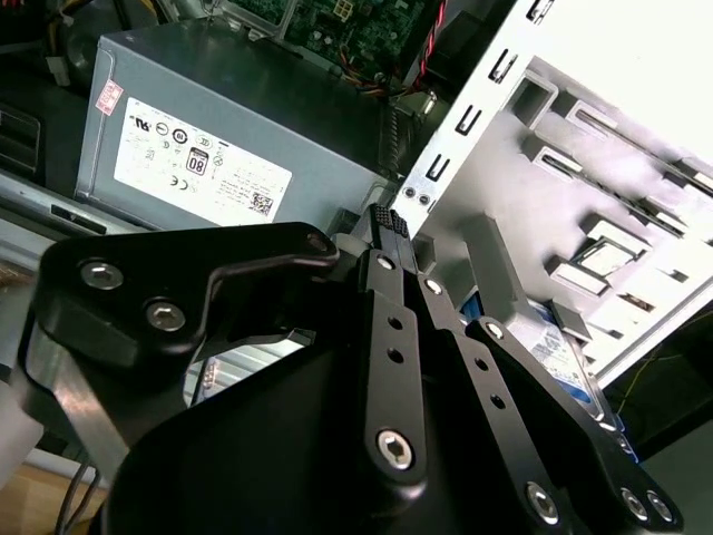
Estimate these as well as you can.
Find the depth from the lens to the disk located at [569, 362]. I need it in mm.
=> Close to 353 mm.
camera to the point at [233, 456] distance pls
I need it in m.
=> 0.061 m from the camera.
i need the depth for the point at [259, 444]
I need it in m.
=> 0.065 m, roughly.
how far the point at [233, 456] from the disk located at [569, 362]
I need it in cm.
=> It comes to 35.2 cm.
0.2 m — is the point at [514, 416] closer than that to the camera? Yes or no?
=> yes
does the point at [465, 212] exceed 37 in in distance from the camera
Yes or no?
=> no
